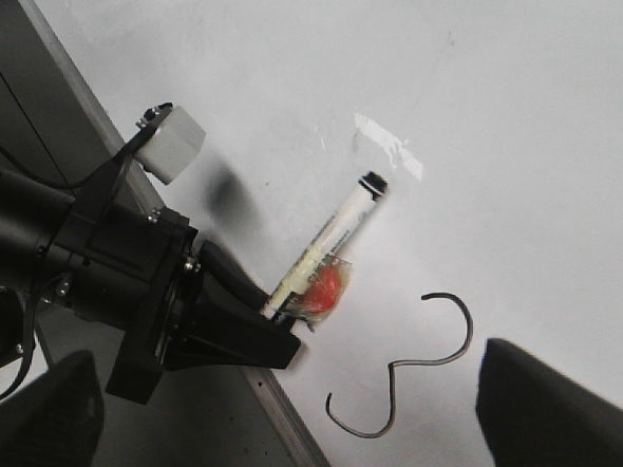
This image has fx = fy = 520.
Right or left: which way to slide the gripper toward the taped pen located at (x=361, y=201)?
Right.
Measured only along the gripper's pointing direction, how far away from the fingertips is the taped pen located at (x=361, y=201)? Use millimeters.
181 mm.
